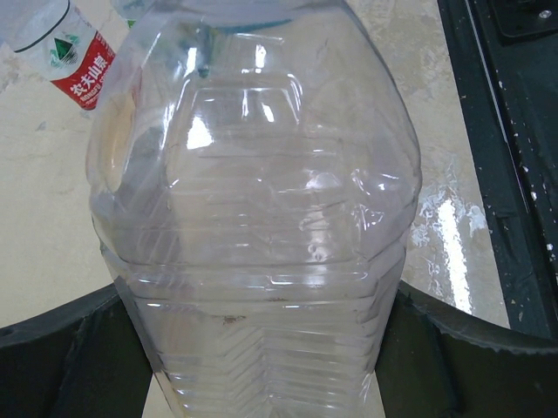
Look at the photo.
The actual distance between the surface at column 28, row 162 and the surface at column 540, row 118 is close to 57.7 cm.
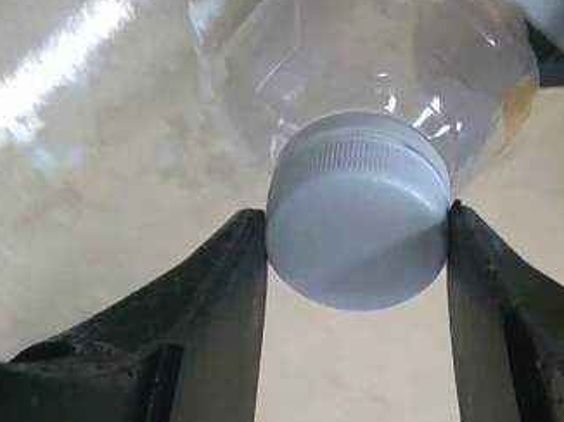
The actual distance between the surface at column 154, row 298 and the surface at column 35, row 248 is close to 31.3 cm.
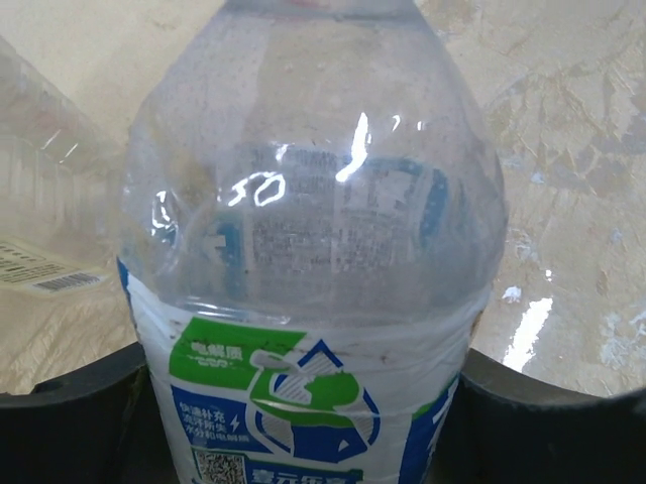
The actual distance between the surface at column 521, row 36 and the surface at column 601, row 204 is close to 13.8 cm.
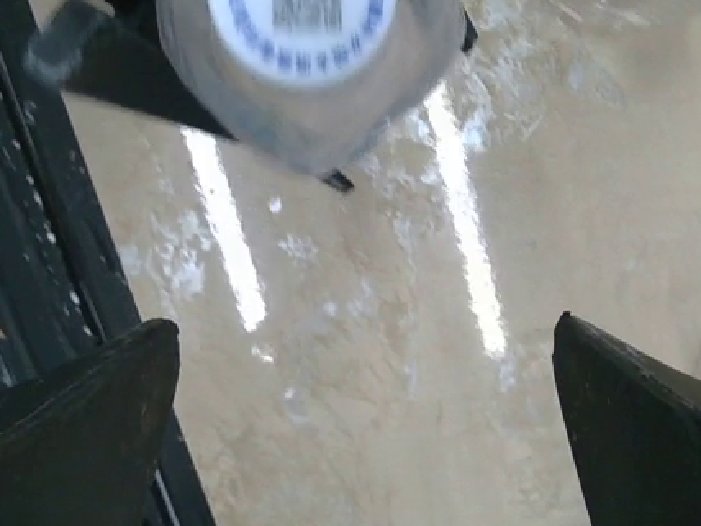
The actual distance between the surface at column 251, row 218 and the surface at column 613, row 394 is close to 32.8 cm.
